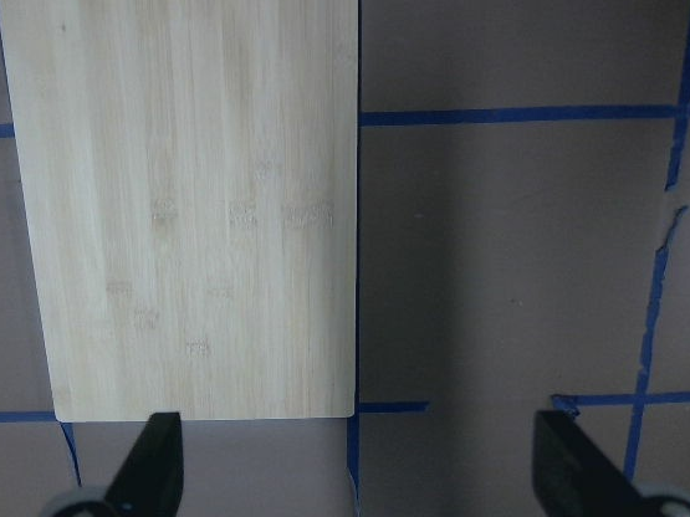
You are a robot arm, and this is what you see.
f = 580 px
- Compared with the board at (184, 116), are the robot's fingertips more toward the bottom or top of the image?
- Bottom.
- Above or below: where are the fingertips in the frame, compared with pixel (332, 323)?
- Below.
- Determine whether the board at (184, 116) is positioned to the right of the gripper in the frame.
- no
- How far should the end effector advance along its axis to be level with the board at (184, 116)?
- 0.256 m forward.
